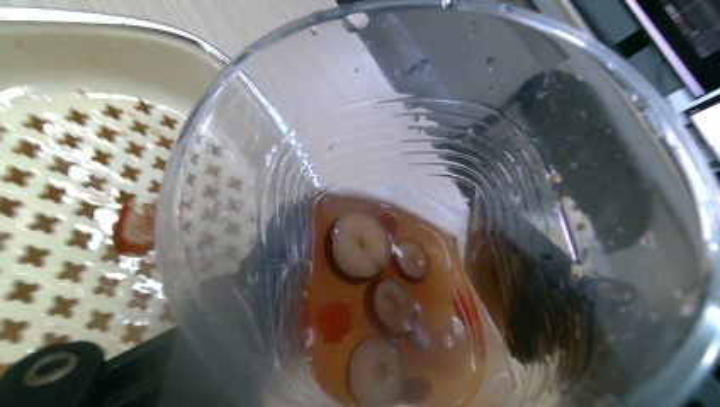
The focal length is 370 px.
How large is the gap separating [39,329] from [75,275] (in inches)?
0.73

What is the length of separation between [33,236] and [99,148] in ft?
0.137

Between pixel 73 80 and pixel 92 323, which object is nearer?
pixel 92 323

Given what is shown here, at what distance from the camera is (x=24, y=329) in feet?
0.364

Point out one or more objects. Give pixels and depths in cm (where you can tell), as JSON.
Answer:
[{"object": "clear cup", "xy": [442, 236]}, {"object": "perforated strainer", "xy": [68, 211], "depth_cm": 13.2}]

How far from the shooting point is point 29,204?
0.413ft

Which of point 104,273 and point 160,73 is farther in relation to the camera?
point 160,73

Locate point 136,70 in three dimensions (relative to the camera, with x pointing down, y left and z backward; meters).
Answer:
(-0.058, 0.097, -0.160)

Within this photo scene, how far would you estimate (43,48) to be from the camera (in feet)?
0.450

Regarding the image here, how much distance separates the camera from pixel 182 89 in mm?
169

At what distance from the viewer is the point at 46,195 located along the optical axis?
13.0 cm

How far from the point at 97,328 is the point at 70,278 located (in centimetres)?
1.9

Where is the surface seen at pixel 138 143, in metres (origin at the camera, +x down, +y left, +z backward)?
(-0.026, 0.094, -0.157)

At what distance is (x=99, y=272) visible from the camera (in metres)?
0.129

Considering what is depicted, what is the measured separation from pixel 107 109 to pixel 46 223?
0.180 ft

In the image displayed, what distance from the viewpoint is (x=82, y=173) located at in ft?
0.458

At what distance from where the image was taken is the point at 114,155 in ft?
0.490

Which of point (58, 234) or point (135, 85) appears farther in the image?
point (135, 85)
